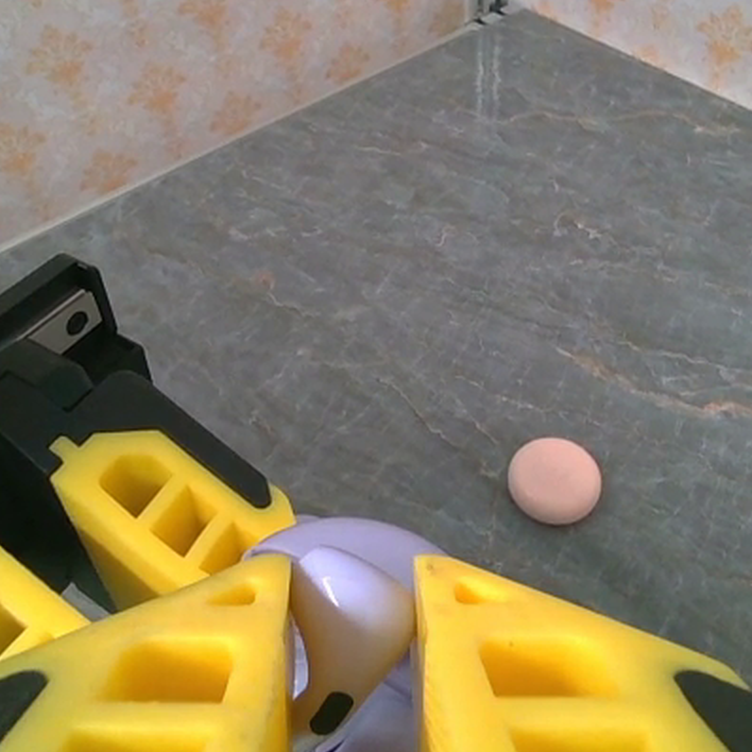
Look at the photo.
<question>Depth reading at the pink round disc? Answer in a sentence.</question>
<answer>It's roughly 16 in from the lens.</answer>
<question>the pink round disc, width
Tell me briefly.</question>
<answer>Something like 2 in.</answer>
